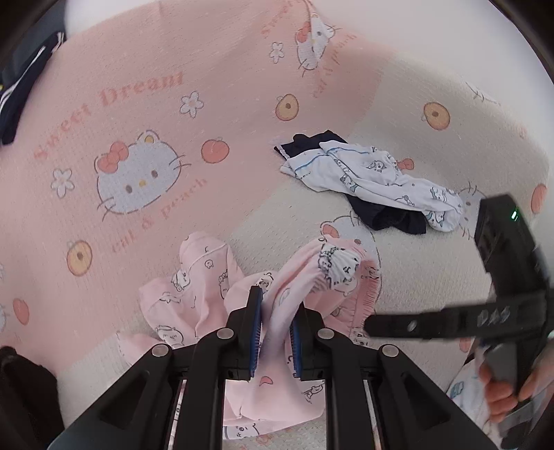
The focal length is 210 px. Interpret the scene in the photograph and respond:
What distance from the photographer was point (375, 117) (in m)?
0.391

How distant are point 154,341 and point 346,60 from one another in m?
0.619

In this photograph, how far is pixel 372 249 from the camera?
28.6cm

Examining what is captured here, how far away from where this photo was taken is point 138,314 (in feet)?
0.790

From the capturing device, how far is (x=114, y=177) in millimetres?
289

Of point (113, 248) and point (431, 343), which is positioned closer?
point (431, 343)

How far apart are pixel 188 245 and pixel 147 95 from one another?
0.308 metres

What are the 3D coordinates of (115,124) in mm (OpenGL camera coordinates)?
(-285, 197, -258)

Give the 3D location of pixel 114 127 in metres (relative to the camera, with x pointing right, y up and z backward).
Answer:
(-0.287, 0.191, -0.258)

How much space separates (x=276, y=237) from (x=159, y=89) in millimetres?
364

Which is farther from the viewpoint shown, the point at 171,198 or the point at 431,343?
the point at 171,198

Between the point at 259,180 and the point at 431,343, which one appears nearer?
the point at 431,343

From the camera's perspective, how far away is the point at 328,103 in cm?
43.4

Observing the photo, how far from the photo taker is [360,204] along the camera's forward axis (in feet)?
1.067

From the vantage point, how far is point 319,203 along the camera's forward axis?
1.112 feet

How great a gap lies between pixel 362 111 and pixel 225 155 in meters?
0.328

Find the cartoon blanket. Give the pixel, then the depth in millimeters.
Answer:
(145, 103), 285 millimeters

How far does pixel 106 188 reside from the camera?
0.925 feet
